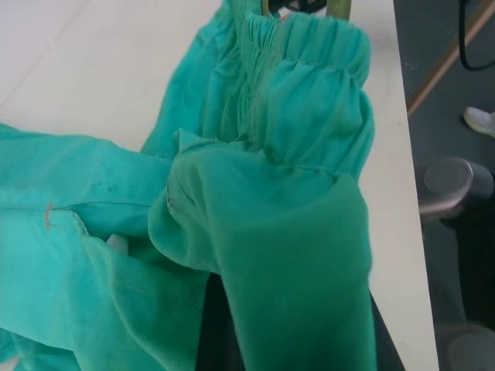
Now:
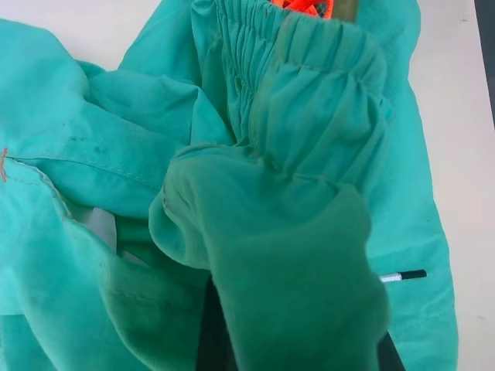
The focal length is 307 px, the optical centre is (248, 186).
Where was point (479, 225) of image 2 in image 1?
[398, 264]
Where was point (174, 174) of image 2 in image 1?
moved
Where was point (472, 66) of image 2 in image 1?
[399, 151]
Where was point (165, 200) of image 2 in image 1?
moved
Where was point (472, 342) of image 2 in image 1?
hidden
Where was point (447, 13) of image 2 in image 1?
[384, 112]
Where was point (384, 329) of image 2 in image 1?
on the gripper
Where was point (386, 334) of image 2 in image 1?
on the gripper
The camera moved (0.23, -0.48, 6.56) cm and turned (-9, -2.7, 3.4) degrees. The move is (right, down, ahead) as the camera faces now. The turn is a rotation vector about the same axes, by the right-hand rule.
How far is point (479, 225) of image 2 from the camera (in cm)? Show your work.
Same point in image 1: (398, 264)
Lens distortion: small
With the camera's turn undone = (398, 264) rotated by (9, 2.7, -3.4) degrees = (415, 206)
Disparity in x = 415 − 479 = -64 px
Pixels from centre = 415 − 248 = 167 px
Depth = (focal length × move right − pixels from centre × move ahead) / disparity = (307 × 0.23 − 167 × 6.56) / (-64) = (70.61 − 1095.52) / (-64) = -1024.91 / (-64) = 16.0 cm
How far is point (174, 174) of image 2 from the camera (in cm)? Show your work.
Same point in image 1: it moved, so can't triangulate
Depth by eye ≈ 7.7 cm
